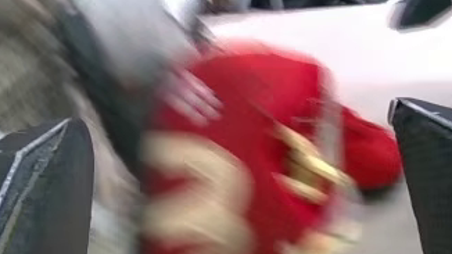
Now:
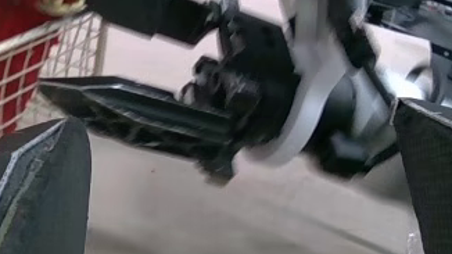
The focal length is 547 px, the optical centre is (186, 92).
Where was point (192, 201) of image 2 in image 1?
hidden
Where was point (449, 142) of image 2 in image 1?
on the gripper
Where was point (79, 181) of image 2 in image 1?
on the gripper
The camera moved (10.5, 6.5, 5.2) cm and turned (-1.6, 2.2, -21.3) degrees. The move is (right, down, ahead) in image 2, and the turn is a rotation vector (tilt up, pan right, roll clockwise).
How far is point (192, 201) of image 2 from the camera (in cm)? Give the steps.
Match in image 1: hidden, so can't triangulate
Depth ≈ 31.7 cm
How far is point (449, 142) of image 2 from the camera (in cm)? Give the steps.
Match in image 1: it moves with the camera, so can't triangulate
Depth ≈ 8.1 cm
